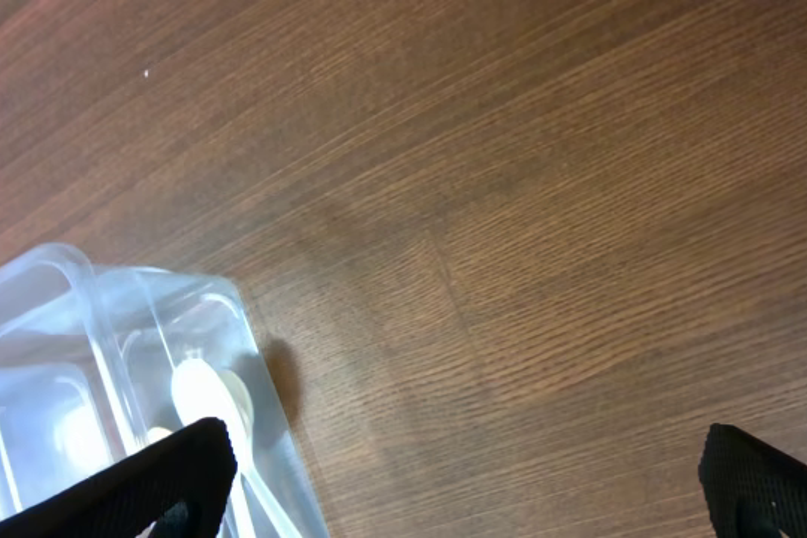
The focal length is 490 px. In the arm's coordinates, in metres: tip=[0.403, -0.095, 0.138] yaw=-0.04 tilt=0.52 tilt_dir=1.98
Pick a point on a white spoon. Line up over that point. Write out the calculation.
White spoon: pixel (203, 398)
Where the gripper would land: (540, 348)
Offset right in the image ≈ -0.180 m
Offset up in the image ≈ -0.032 m
Image right, in the arm's axes = (cos(yaw), sin(yaw)) = (cos(-0.04), sin(-0.04)) = (0.999, -0.040)
Image up, in the arm's axes = (-sin(yaw), cos(yaw)) = (0.040, 0.999)
Move = offset right × image right + offset up × image up = -0.180 × (0.999, -0.040) + (-0.032) × (0.040, 0.999) = (-0.181, -0.025) m
Goal = tip + move = (0.403, -0.095) + (-0.181, -0.025) = (0.222, -0.120) m
Distance to move = √((-0.181)² + (-0.025)²) = 0.183 m
Lined up already (within 0.02 m)? 0.183 ≥ 0.02, so no
